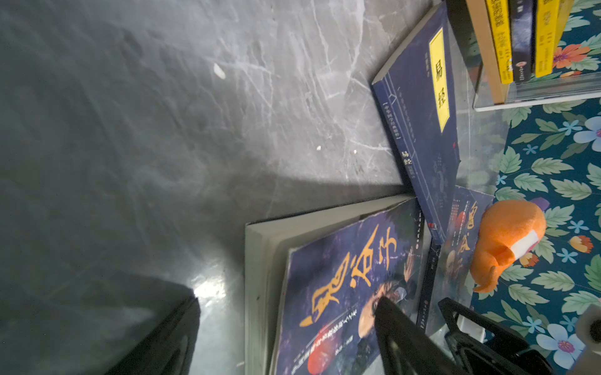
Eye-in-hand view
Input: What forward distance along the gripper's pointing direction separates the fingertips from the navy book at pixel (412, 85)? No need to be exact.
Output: 13 cm
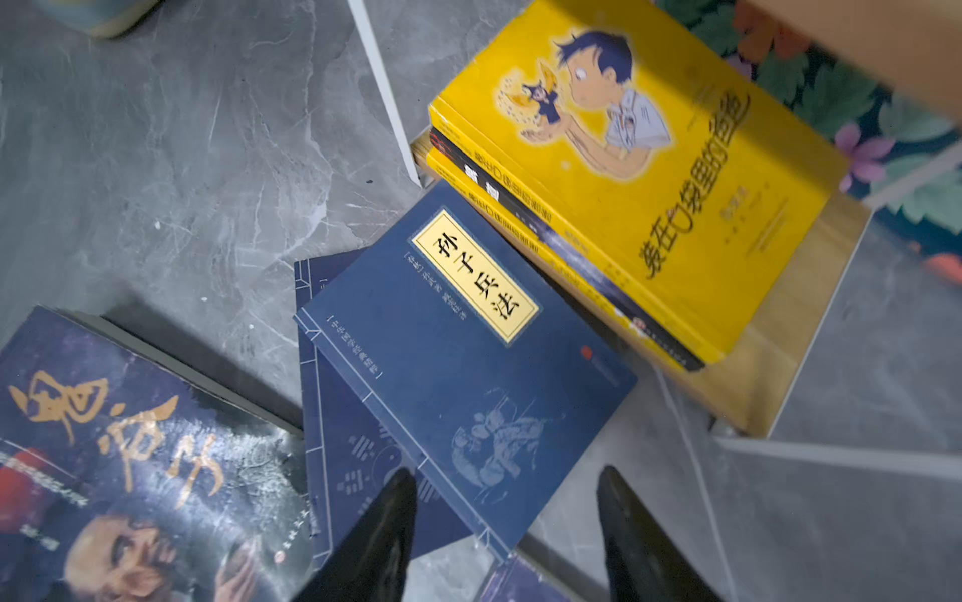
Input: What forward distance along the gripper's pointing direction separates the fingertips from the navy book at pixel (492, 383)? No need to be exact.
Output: 10 cm
